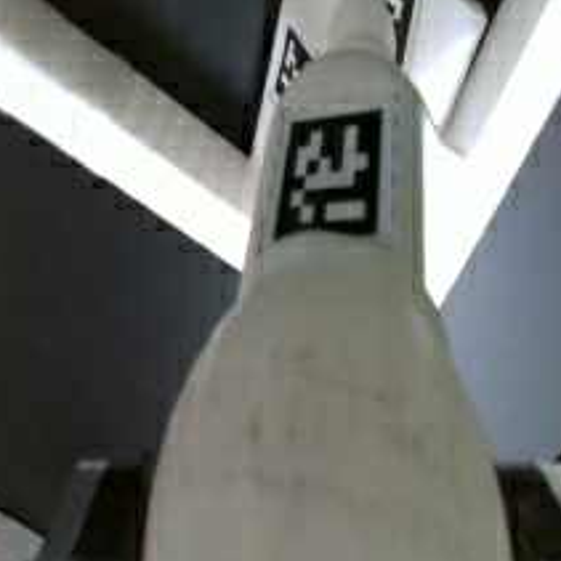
Q1. For the log: distance between the surface at (22, 458) and the surface at (17, 490) (centimeters)? Digits only.
A1. 3.2

Q2. Please verify whether the lens is less than 20 cm from the surface at (81, 402). Yes or no?
A2. No.

Q3. What's the as-the-crow-flies distance from the surface at (291, 6) to the surface at (81, 402) (centimeters)? Digits only.
A3. 23.8

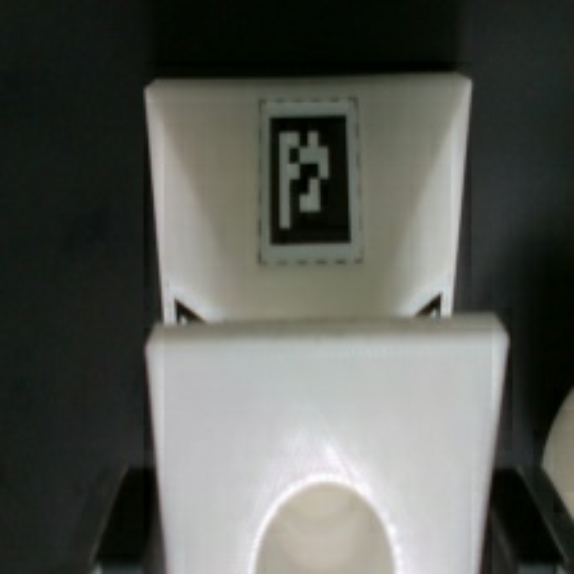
Q4. For the log: distance between the surface at (290, 244) and the surface at (508, 116) (centimeters)? Digits only.
A4. 7.4

Q5. Please verify whether the lens is less than 20 cm from the surface at (78, 354). Yes or no?
A5. Yes.

Q6. What's the as-the-crow-flies distance from the surface at (78, 354) to the surface at (119, 244) (centimeters)? Digits only.
A6. 2.6

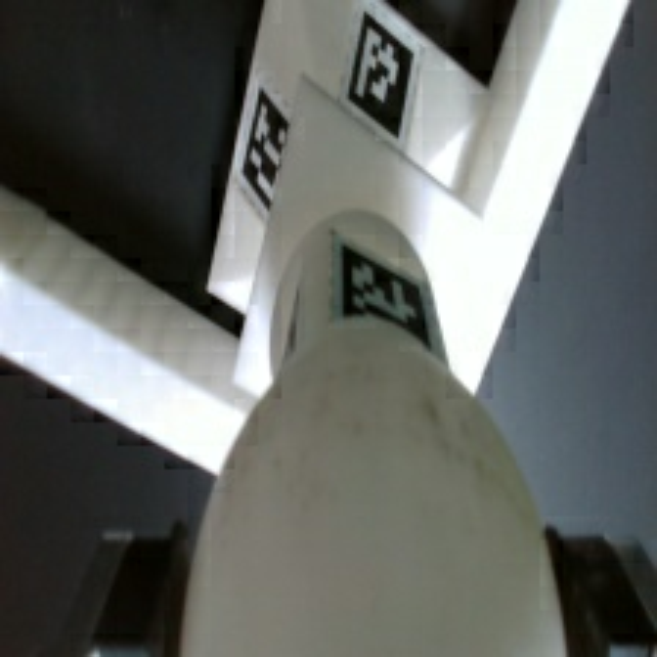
Q7. For the log: distance between the surface at (409, 86) and the surface at (177, 271) (centimeters)? Digits only.
A7. 10.5

Q8. Please verify whether the lens is less than 28 cm from the surface at (582, 218). Yes or no?
A8. Yes.

Q9. What's the as-the-crow-flies distance from the surface at (514, 321) to the surface at (582, 218) (centimeters)? Digits only.
A9. 3.6

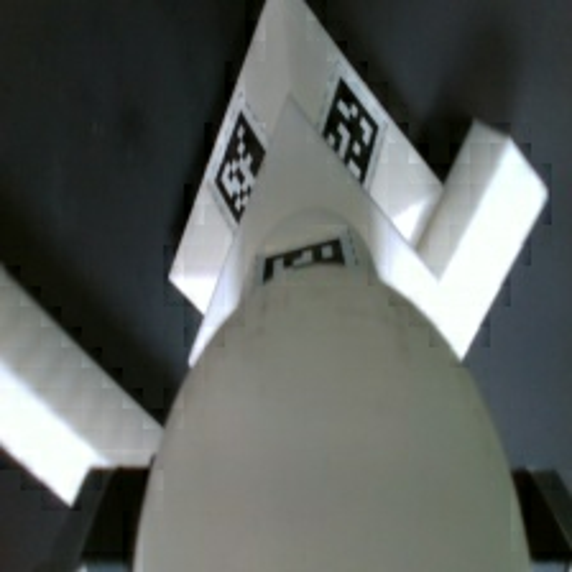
Q10. For the log: distance between the surface at (65, 182) and the surface at (70, 315) (centimeters)? Digits only.
A10. 3.6

Q11. Please verify whether the lens is less than 20 cm from the surface at (346, 180). Yes or no?
A11. Yes.

Q12. What's the as-the-crow-flies distance from the surface at (384, 103) to the surface at (52, 517) (centimeters)? Digits only.
A12. 20.2

